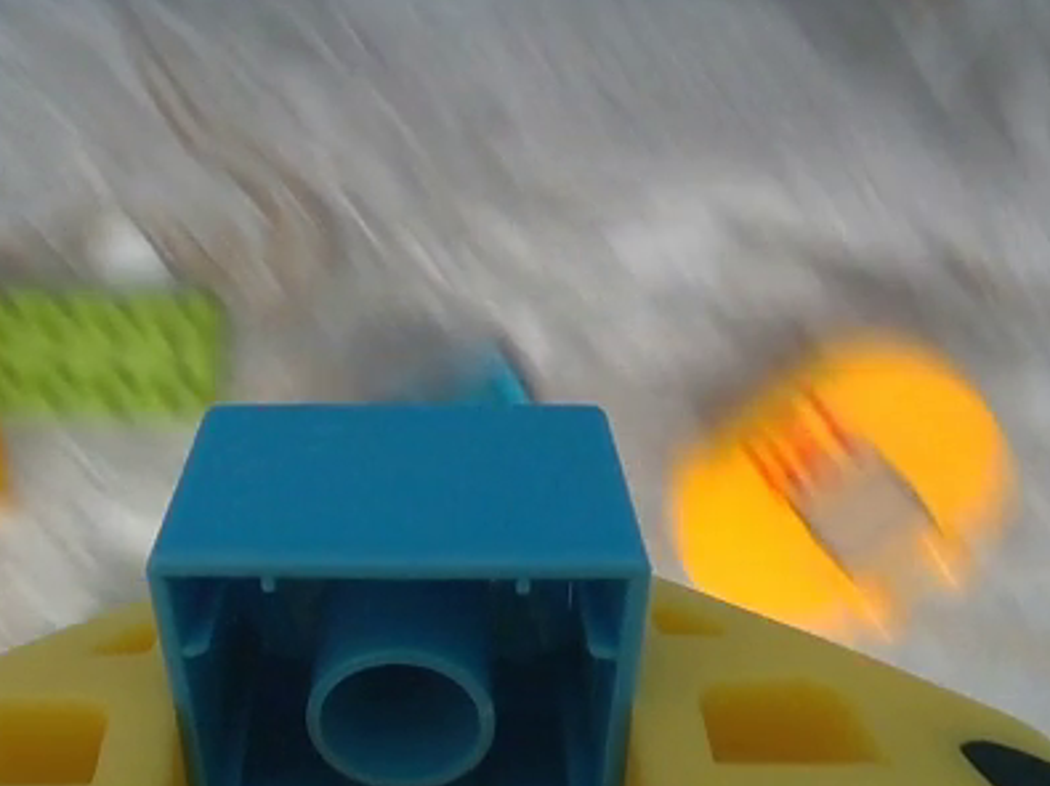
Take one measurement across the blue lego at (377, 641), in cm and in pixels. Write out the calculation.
Real size ≈ 3.0 cm
Edges: (163, 641), (639, 641)
Size in pixels = 639 - 163 = 476 px
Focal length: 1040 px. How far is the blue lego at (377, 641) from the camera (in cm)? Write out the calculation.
Distance from the camera = focal length × real size / size in pixels = 1040 × 3.0 / 476 = 6.6 cm
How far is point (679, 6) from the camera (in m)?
0.233
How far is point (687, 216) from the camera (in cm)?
23.1
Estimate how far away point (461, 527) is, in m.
0.069
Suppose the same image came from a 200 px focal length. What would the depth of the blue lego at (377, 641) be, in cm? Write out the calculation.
Distance from the camera = focal length × real size / size in pixels = 200 × 3.0 / 476 = 1.3 cm
